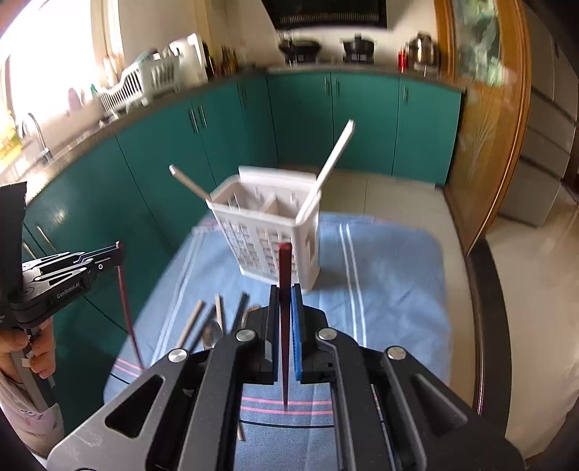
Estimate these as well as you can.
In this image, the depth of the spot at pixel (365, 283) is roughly 34.4 centimeters.
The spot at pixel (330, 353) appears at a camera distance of 7.0 centimeters.
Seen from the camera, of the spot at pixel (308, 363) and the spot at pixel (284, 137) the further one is the spot at pixel (284, 137).
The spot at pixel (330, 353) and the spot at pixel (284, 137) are 158.8 centimeters apart.
